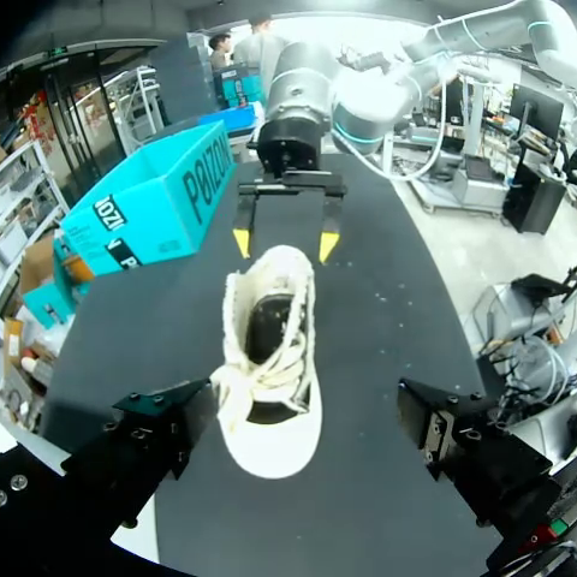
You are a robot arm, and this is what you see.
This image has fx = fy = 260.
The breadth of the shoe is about 0.075 metres.
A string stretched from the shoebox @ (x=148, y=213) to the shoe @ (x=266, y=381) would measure 0.327 metres.
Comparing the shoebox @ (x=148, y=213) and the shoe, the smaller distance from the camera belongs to the shoe.
